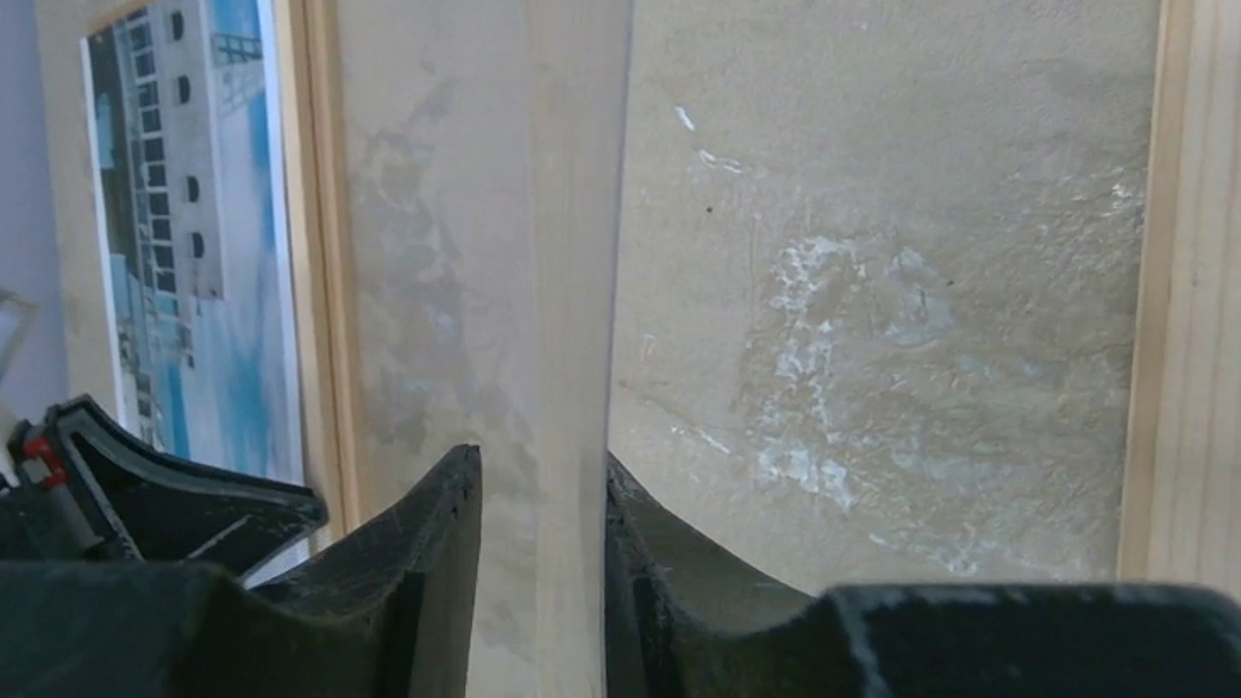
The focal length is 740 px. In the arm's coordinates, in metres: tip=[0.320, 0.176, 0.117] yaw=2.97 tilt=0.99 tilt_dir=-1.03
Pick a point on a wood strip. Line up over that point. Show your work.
Wood strip: pixel (1184, 432)
Spot straight below the gripper: (760, 393)
Gap right in the picture ≈ 0.094 m
Gap up in the picture ≈ 0.005 m, after correcting for the viewing angle (in raw pixels, the point is below the landing spot)
Picture right, in the arm's axes = (cos(yaw), sin(yaw)) = (cos(2.97), sin(2.97)) = (-0.985, 0.171)
Picture up, in the arm's axes = (-sin(yaw), cos(yaw)) = (-0.171, -0.985)
Move = gap right × picture right + gap up × picture up = 0.094 × (-0.985, 0.171) + 0.005 × (-0.171, -0.985) = (-0.093, 0.011) m
Target = tip + move = (0.320, 0.176) + (-0.093, 0.011) = (0.227, 0.187) m
Distance to move = √((-0.093)² + 0.011²) = 0.094 m
Lined up before moving (within 0.02 m)? 0.094 ≥ 0.02, so no
